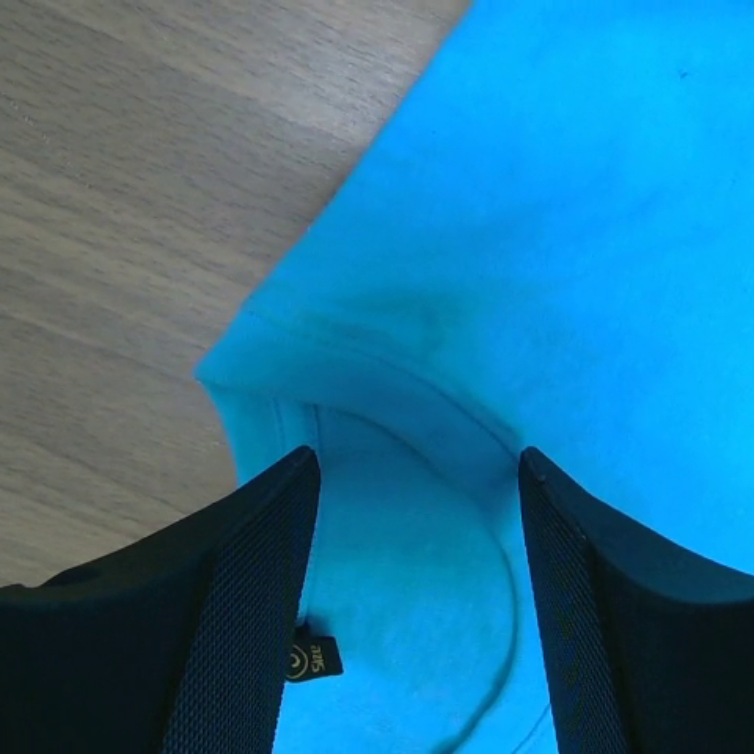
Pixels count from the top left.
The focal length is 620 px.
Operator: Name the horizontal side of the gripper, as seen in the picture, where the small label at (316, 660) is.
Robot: left
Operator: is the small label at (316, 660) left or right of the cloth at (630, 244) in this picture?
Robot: left
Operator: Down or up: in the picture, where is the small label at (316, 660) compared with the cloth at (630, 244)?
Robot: down
